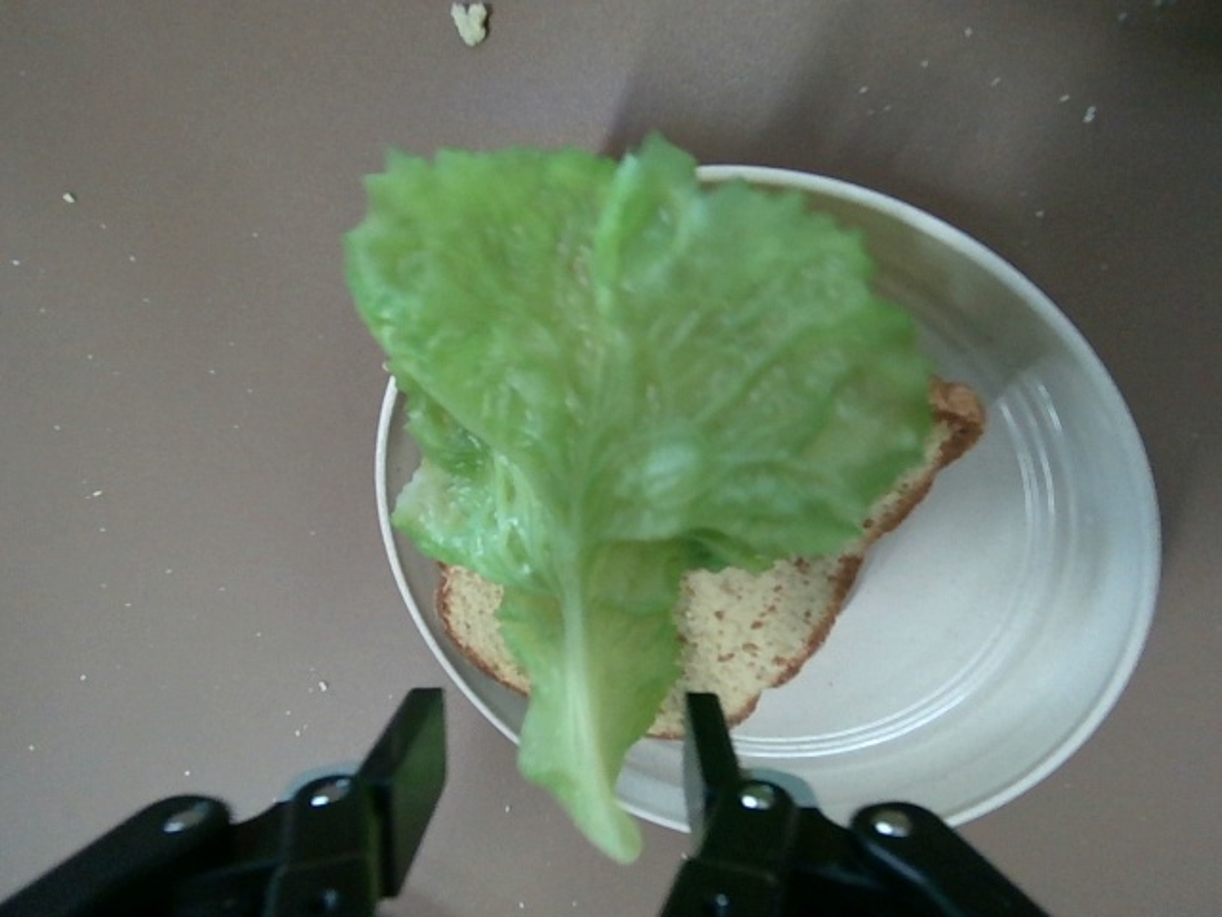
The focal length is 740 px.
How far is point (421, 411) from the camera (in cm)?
16.2
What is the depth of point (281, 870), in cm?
9.2
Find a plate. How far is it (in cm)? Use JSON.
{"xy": [1032, 572], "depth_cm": 18.2}
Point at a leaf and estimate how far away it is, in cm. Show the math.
Pixel: (631, 383)
Edges: (346, 266), (763, 566)
Size in the image = √((763 − 346)² + (566 − 266)²) = 514 px
Real size ≈ 10.5 cm
Distance from the camera = focal length × real size ÷ size in the image = 740 × 10.5 ÷ 514 = 15.1 cm
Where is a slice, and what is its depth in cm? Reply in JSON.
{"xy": [764, 619], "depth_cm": 19.4}
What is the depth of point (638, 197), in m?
0.138
